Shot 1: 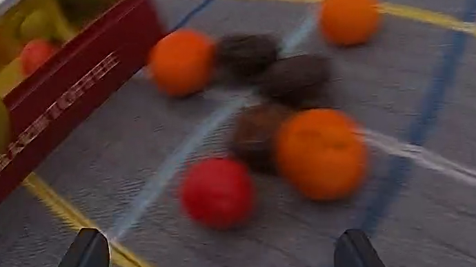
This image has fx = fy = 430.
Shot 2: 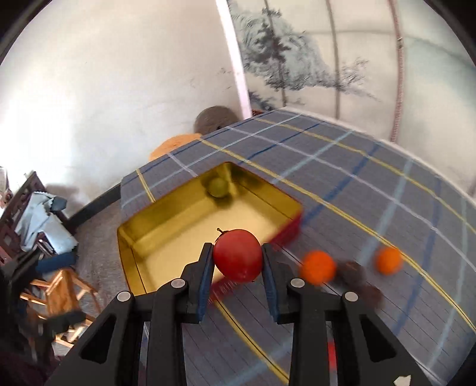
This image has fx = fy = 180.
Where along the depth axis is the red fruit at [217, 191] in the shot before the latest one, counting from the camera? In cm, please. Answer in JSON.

{"estimate_cm": 16.8}

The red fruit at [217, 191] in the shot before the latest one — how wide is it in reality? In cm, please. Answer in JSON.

{"estimate_cm": 3.2}

